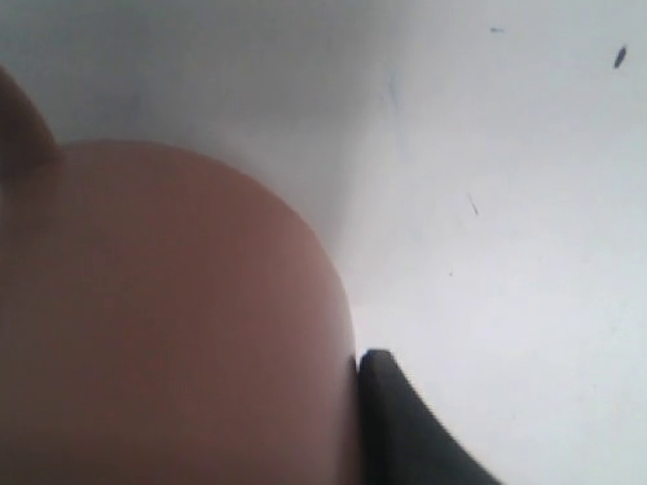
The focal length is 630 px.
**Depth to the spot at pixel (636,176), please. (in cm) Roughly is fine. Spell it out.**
fourteen centimetres

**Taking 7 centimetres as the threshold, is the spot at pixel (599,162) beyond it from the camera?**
yes

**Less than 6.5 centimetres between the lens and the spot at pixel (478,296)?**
no

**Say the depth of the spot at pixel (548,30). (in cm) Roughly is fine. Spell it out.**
thirteen centimetres

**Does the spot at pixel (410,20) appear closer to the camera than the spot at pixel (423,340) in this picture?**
yes

